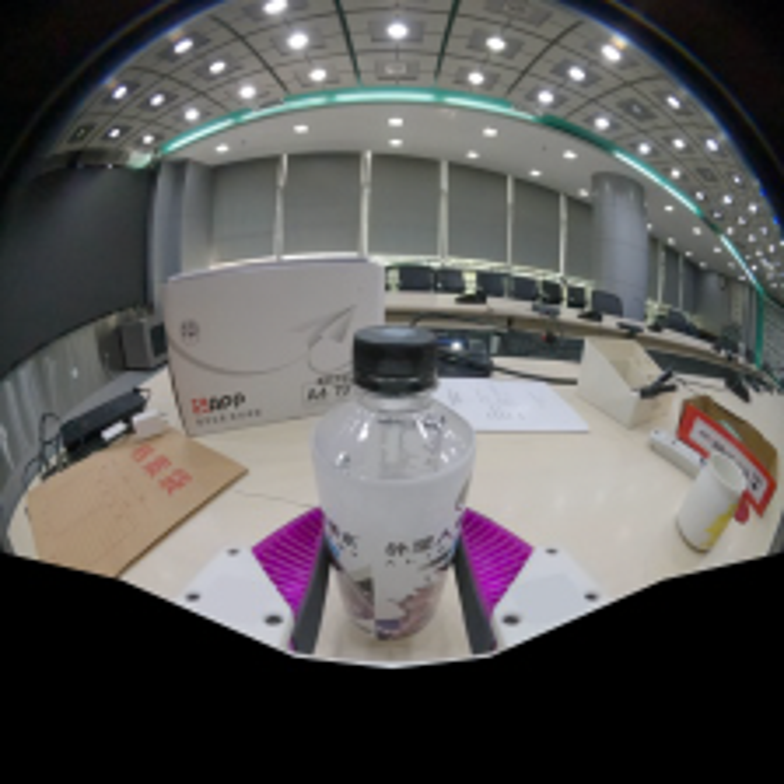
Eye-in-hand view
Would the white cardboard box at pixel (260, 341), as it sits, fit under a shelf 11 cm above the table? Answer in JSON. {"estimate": false}
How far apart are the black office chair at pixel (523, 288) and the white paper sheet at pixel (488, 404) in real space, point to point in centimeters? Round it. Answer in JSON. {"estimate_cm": 519}
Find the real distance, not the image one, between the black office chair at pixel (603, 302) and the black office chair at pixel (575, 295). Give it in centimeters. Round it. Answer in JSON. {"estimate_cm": 304}
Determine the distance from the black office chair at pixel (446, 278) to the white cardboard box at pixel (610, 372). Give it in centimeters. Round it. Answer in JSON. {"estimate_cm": 461}
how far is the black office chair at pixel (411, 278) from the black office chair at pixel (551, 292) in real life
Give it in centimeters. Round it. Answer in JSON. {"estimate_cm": 292}
